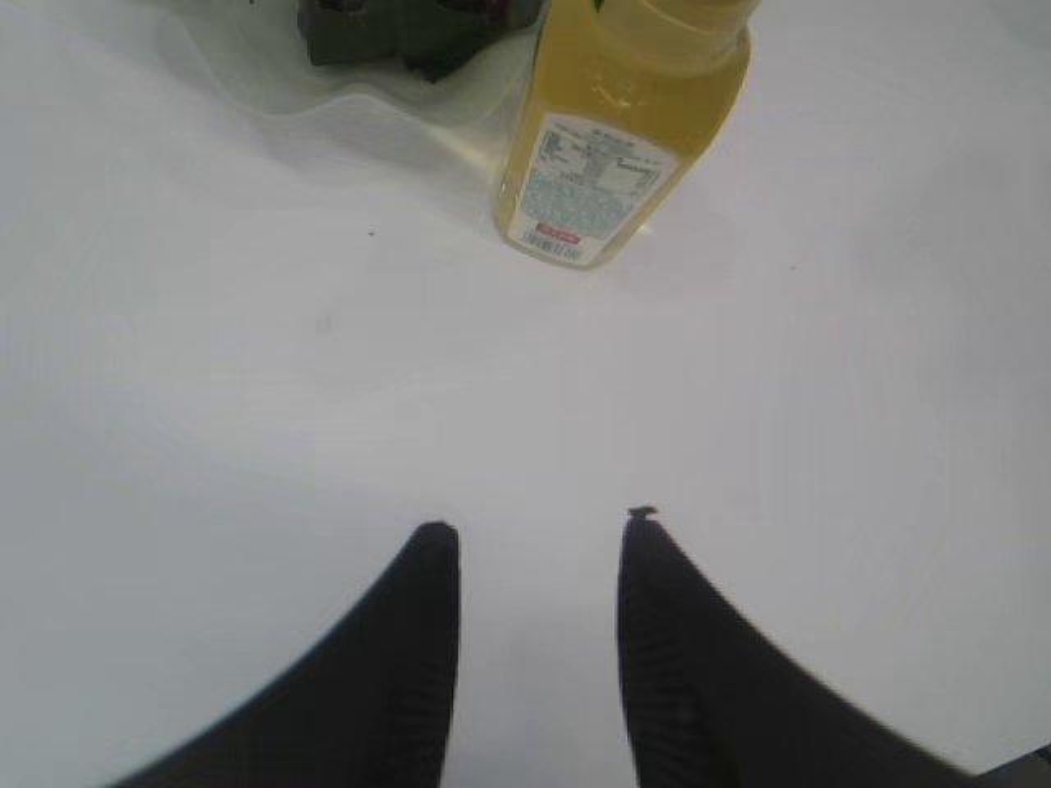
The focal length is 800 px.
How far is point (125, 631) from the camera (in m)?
0.30
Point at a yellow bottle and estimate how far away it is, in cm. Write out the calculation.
Position in the image: (636, 77)
Edges: (528, 95), (706, 145)
Apparent size = √((706 − 528)² + (145 − 95)²) = 185 px
Actual size ≈ 5.4 cm
Depth = focal length × actual size / apparent size = 800 × 5.4 / 185 = 23.4 cm
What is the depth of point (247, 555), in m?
0.31
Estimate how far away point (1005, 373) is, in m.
0.38
